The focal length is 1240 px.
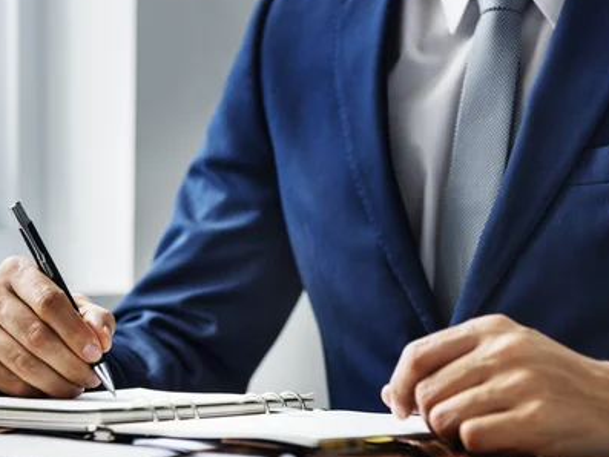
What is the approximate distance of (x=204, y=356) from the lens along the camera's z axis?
5.54ft

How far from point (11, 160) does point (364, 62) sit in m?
0.77

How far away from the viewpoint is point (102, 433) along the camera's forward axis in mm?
942

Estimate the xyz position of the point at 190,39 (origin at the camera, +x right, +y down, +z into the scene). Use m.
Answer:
(-0.19, -0.32, 2.09)

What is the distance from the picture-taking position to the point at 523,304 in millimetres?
1442

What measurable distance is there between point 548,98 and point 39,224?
1.01 meters

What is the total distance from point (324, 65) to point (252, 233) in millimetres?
258

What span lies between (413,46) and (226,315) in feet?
1.46

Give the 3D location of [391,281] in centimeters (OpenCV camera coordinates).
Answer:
(11, 7, 154)

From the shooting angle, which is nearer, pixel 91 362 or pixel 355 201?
pixel 91 362

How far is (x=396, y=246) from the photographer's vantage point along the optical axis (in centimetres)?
151

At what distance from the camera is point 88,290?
6.59 ft

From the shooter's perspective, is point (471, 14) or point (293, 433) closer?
point (293, 433)

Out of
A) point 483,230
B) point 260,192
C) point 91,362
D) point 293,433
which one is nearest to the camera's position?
point 293,433

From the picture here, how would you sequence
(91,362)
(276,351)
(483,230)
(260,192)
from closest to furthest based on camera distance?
(91,362), (483,230), (260,192), (276,351)

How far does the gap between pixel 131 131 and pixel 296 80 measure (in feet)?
1.23

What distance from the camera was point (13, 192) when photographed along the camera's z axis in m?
2.12

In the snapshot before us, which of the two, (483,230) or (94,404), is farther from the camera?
(483,230)

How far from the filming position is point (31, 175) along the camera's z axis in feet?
6.98

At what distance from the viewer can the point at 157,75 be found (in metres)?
2.03

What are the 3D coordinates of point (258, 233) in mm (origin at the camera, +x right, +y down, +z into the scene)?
(-65, 8, 1768)

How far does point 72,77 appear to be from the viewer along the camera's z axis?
209 centimetres

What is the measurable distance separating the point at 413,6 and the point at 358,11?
8cm
